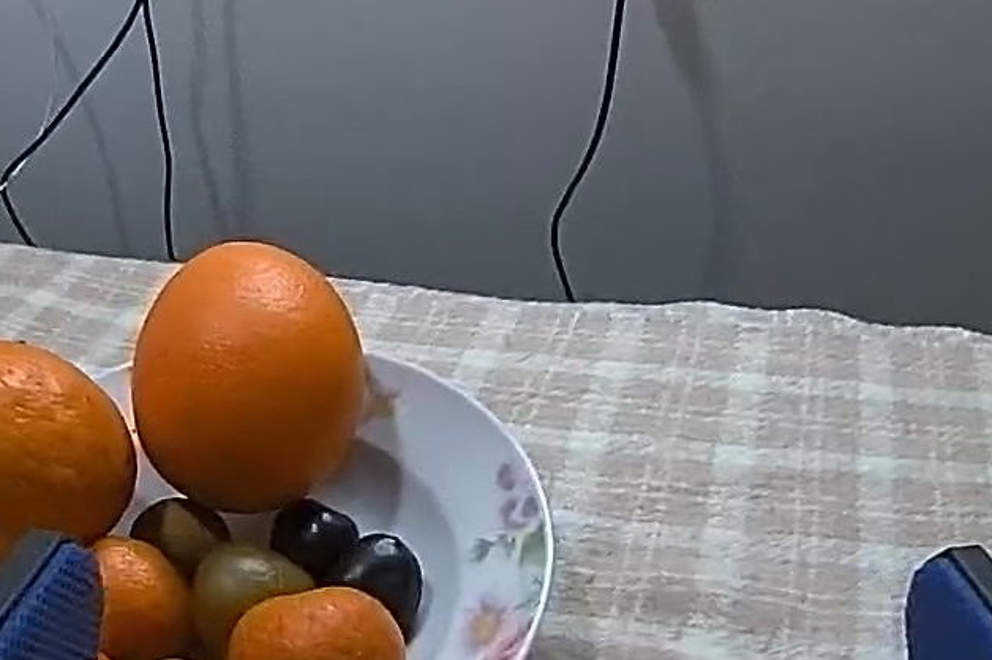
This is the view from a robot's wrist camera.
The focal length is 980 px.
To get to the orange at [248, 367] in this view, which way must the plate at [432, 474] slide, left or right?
Left
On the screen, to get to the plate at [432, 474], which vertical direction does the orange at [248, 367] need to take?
Down
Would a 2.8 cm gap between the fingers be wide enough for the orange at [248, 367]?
No
